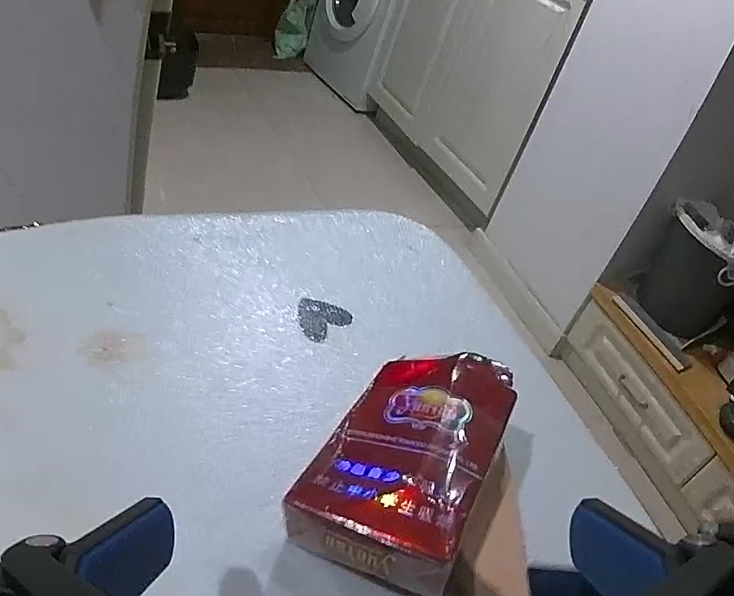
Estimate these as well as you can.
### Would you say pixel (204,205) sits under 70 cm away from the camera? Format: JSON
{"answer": false}

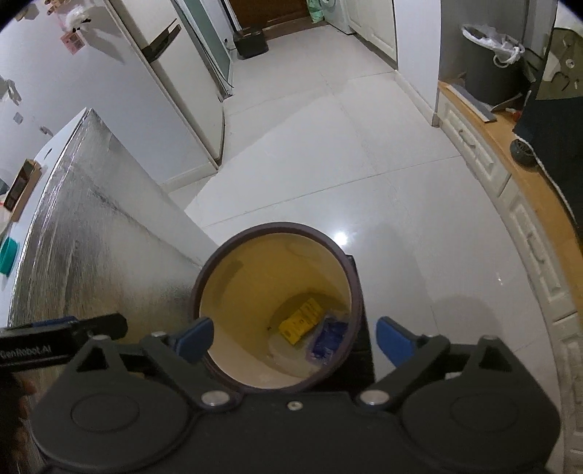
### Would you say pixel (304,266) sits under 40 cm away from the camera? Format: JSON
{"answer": false}

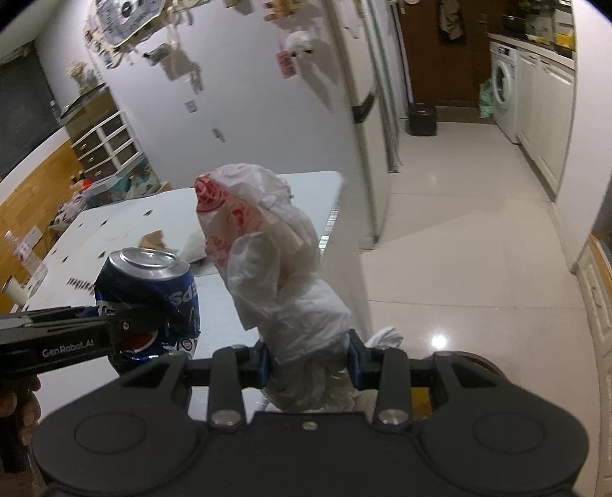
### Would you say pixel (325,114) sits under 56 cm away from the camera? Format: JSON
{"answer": false}

